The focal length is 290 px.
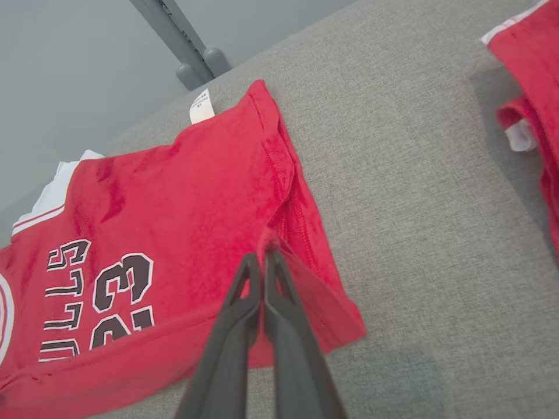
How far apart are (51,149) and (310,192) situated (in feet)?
2.661

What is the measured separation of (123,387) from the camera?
0.181 metres

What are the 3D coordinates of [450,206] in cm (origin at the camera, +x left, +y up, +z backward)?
(-10.0, 0.1, -17.5)

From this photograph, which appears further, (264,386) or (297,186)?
(297,186)

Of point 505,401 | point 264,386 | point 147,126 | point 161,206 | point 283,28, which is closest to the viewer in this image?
point 505,401

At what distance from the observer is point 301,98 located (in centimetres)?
25.7

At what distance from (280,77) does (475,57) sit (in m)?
0.154

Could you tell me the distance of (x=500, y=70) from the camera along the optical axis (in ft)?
0.663

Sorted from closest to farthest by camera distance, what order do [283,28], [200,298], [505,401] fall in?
[505,401]
[200,298]
[283,28]

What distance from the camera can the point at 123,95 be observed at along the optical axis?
63.2cm

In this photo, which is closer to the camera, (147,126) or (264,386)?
(264,386)

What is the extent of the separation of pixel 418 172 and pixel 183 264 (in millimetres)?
178

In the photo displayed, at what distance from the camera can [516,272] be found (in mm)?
152

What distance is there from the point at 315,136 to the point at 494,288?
152 mm

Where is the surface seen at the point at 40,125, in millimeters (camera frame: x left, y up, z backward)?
(574, 203, -647)

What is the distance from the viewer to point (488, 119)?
7.50 inches

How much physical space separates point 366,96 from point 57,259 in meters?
0.325

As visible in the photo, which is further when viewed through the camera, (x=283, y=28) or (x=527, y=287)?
(x=283, y=28)

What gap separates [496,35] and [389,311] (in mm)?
165

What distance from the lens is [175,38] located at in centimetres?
56.4

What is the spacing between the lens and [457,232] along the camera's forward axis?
169 mm

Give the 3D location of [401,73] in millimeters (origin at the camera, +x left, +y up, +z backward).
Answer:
(-91, 102, -229)

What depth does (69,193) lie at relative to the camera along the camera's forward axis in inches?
10.62
